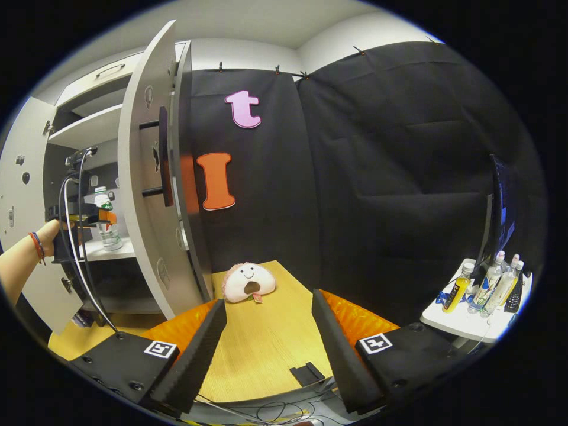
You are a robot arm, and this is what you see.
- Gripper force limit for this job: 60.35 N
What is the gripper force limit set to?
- 60.35 N
- depth of point (286,336)
Measure in cm. Format: JSON
- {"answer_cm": 46}
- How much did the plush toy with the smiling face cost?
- The photo can't show that.
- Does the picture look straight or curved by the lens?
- It looks curved, with a round fisheye view and black corners.
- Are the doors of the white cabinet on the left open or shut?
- They are open.
